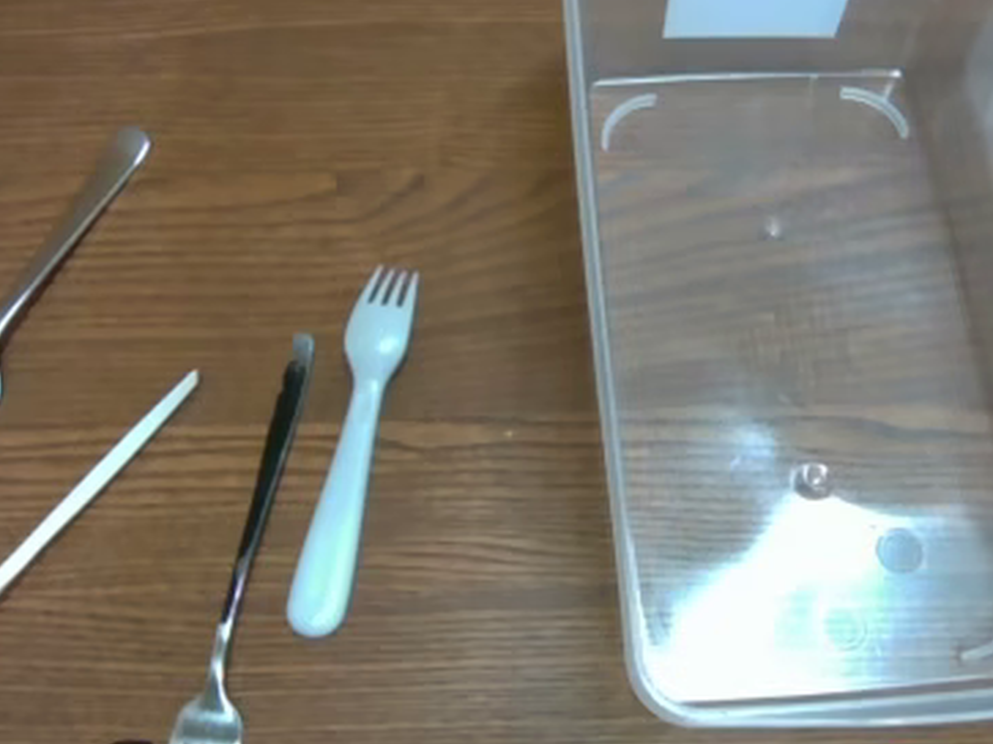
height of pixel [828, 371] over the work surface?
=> 0.0 cm
